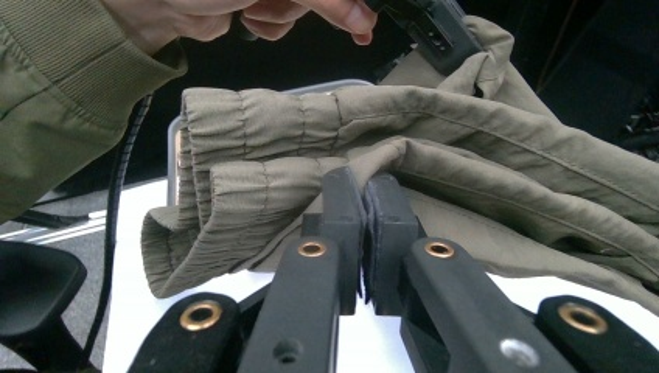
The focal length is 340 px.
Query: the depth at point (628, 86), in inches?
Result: 46.0
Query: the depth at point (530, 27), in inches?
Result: 45.4
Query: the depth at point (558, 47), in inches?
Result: 45.3
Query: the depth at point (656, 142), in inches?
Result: 52.6
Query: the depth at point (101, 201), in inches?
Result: 52.1
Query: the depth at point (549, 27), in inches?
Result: 44.3
